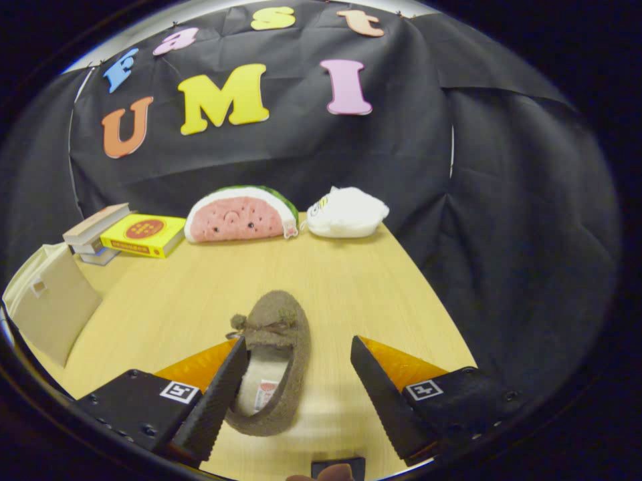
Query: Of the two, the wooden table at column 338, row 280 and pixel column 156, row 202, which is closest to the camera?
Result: The wooden table at column 338, row 280.
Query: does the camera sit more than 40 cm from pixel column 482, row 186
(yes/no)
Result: Yes.
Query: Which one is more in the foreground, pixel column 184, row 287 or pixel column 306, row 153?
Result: Pixel column 184, row 287.
